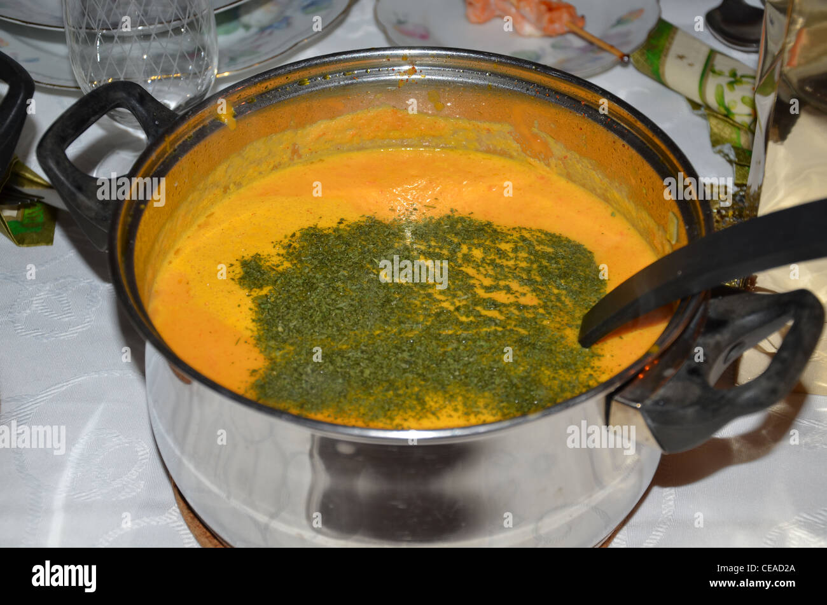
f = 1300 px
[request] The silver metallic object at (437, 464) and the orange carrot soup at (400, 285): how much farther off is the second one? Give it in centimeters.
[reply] 12.5 centimetres
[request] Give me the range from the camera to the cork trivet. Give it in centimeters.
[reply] 57.1 centimetres
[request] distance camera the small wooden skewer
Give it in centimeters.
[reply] 75.2 centimetres
